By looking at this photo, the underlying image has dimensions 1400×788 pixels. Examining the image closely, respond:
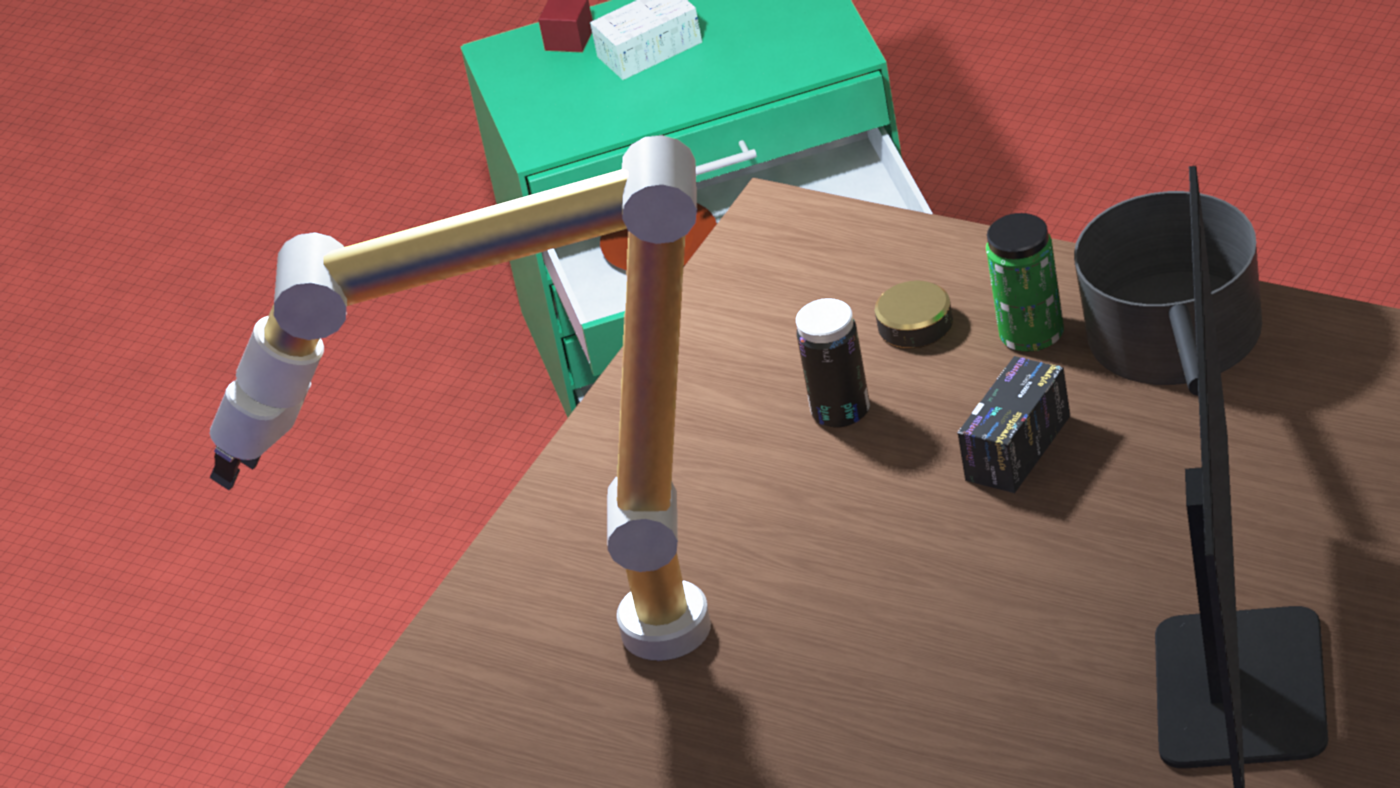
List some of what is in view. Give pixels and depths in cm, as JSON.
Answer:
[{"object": "pot", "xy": [1157, 286], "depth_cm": 560.9}]

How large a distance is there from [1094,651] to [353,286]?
865mm

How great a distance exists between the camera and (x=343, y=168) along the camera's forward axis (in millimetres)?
7479

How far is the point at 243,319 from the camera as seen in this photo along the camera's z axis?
23.740 ft

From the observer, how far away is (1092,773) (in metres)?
5.043

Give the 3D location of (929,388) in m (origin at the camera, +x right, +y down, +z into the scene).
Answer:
(0.254, -0.006, 5.541)

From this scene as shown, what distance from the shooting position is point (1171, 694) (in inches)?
200.69

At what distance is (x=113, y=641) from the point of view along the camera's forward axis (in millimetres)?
6741

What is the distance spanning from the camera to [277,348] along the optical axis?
5.020m

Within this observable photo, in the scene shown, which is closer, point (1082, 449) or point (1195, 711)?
point (1195, 711)

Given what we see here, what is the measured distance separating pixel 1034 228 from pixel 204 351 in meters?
2.019

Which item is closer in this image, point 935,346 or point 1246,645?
point 1246,645

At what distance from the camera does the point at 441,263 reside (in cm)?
495.0

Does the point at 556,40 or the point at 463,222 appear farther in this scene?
the point at 556,40

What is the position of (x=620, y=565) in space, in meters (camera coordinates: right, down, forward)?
(-0.082, 0.178, 5.189)

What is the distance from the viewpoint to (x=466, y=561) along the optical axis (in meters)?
5.440

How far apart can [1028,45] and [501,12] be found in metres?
0.844

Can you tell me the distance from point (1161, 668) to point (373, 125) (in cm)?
269.5
